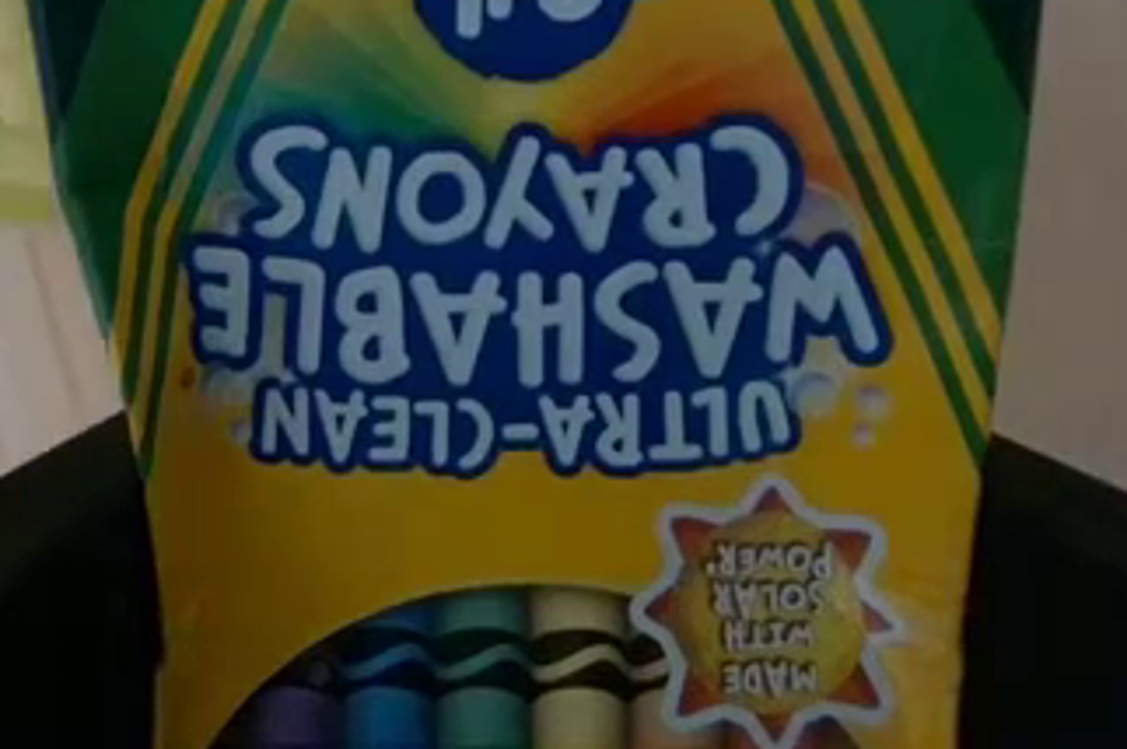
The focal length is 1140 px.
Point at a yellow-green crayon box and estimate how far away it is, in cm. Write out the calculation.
Position in the image: (537, 33)
Edges: (99, 311), (999, 311)
Size in the image = 999 - 99 = 900 px
Actual size ≈ 7.0 cm
Distance = focal length * actual size / size in the image = 1140 * 7.0 / 900 = 8.9 cm
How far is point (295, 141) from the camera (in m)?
0.09
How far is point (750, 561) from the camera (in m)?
0.09
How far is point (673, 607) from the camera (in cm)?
9.1
